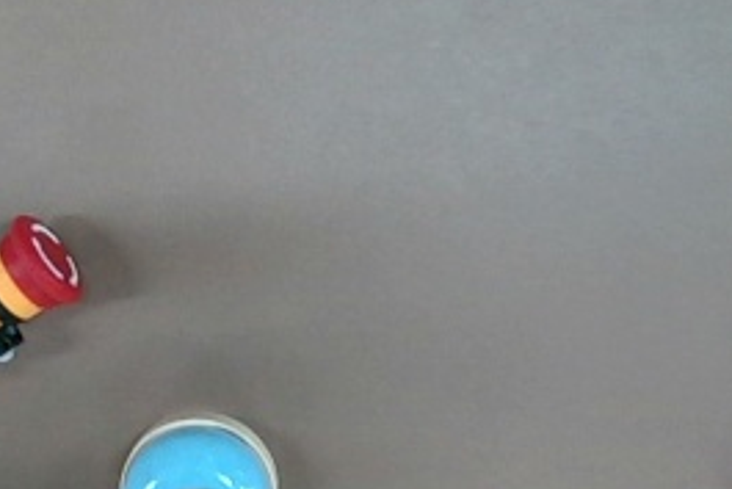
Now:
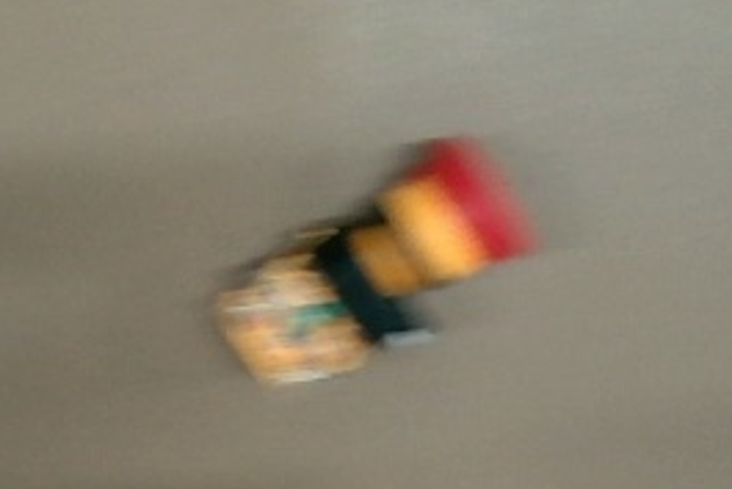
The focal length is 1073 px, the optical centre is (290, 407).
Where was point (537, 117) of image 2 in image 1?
[103, 202]
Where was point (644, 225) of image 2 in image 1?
[187, 280]
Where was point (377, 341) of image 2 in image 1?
out of view
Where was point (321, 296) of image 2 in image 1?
out of view
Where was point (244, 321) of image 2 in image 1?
out of view
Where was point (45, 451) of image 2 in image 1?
out of view
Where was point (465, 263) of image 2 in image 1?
[26, 305]
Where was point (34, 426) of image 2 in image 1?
out of view
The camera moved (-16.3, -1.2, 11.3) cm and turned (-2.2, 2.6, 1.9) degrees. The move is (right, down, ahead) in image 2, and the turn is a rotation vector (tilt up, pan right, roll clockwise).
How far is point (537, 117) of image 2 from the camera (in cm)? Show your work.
In image 1: (103, 202)
Lens distortion: small
Corrected for the turn = (103, 202) rotated by (2.2, -2.6, -1.9) degrees = (43, 164)
Shift in x = 43 - 537 = -494 px
Pixels from centre = 43 - 290 = -247 px
Depth = (focal length * move right - pixels from centre * move ahead) / shift = (1073 * (-16.3) - (-247) * 11.3) / (-494) = (-17489.9 - (-2791.1)) / (-494) = -14698.8 / (-494) = 29.8 cm
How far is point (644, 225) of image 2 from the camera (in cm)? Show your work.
In image 1: (187, 280)
Lens distortion: small
Corrected for the turn = (187, 280) rotated by (2.2, -2.6, -1.9) degrees = (132, 242)
Shift in x = 132 - 644 = -512 px
Pixels from centre = 132 - 290 = -158 px
Depth = (focal length * move right - pixels from centre * move ahead) / shift = (1073 * (-16.3) - (-158) * 11.3) / (-512) = (-17489.9 - (-1785.4)) / (-512) = -15704.5 / (-512) = 30.7 cm
